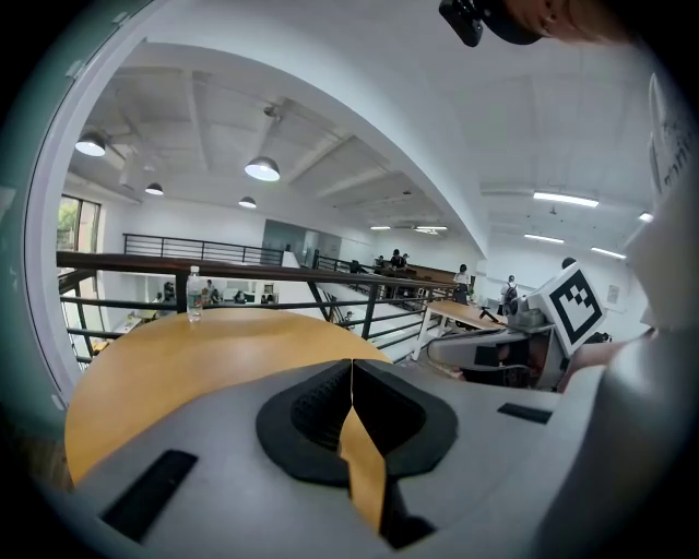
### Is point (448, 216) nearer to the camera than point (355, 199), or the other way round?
point (448, 216)

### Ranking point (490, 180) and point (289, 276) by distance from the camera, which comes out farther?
point (490, 180)

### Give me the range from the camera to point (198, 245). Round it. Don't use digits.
four hundred four centimetres

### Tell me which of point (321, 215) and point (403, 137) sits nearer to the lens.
point (403, 137)

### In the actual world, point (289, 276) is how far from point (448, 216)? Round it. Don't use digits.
two hundred sixty-nine centimetres

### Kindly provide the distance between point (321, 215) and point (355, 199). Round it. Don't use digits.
one hundred seventy-two centimetres

